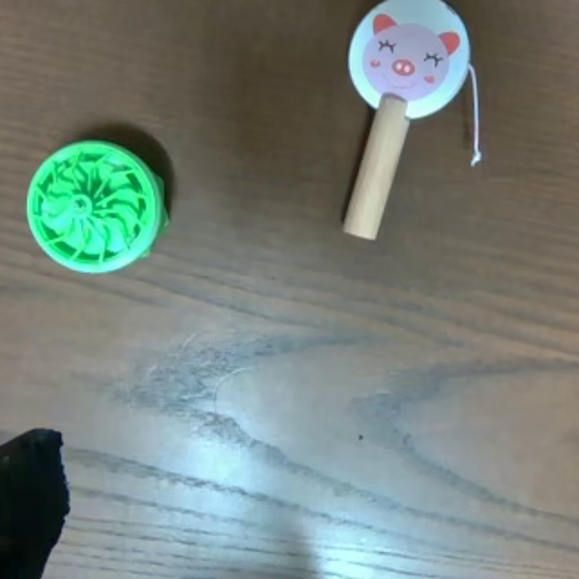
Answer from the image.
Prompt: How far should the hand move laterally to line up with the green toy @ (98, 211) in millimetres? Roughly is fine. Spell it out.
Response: Left by ninety-two millimetres.

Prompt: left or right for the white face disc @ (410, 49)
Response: Right.

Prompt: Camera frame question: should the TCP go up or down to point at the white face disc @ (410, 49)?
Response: Up.

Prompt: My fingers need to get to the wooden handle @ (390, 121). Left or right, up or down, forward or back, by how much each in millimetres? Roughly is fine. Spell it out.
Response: Right by twenty-two millimetres, up by sixteen millimetres and forward by one hundred sixty-eight millimetres.

